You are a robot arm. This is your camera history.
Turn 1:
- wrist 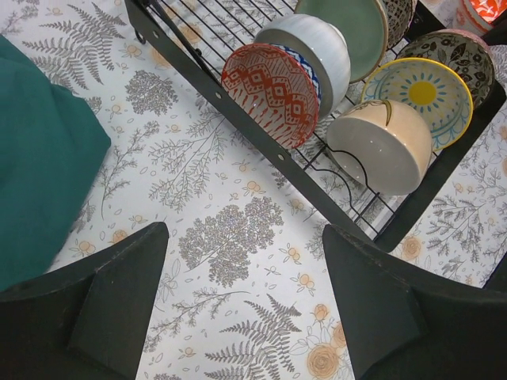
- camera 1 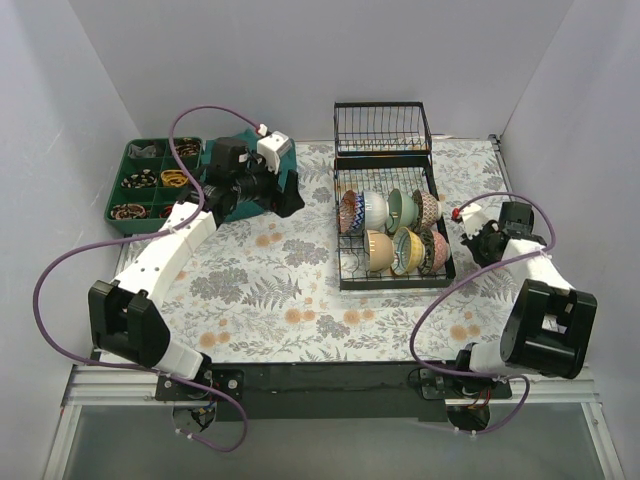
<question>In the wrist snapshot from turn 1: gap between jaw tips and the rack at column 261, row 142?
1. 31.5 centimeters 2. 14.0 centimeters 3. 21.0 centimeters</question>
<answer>3</answer>
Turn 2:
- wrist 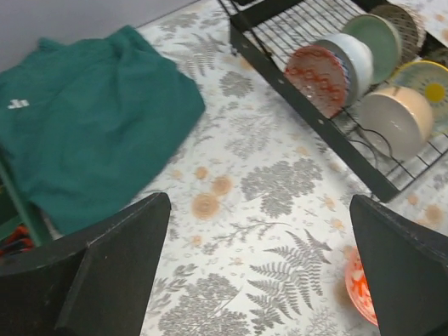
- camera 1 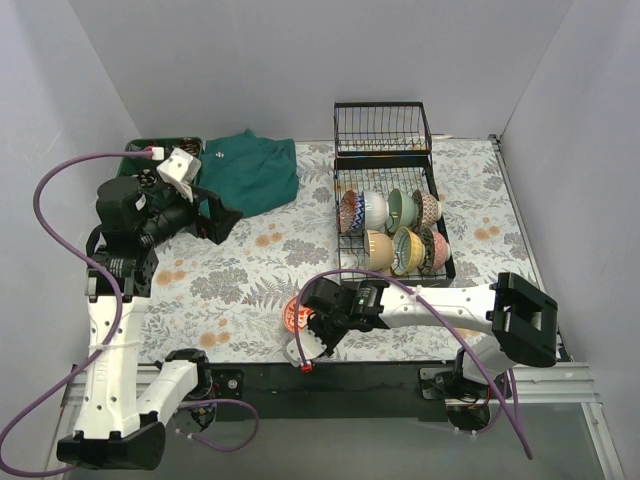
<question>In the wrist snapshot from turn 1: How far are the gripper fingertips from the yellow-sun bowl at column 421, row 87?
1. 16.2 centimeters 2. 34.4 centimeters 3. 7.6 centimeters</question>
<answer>2</answer>
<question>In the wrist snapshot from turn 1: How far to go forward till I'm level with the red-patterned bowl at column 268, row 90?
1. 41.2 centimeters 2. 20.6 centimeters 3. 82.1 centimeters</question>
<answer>2</answer>
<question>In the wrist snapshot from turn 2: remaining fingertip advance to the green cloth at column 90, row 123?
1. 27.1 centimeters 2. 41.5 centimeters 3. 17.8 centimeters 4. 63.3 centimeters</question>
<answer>1</answer>
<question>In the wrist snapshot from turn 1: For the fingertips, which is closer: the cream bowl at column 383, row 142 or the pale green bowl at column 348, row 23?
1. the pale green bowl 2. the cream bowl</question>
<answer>2</answer>
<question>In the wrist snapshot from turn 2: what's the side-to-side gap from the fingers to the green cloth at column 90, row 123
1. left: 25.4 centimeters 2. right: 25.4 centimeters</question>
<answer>1</answer>
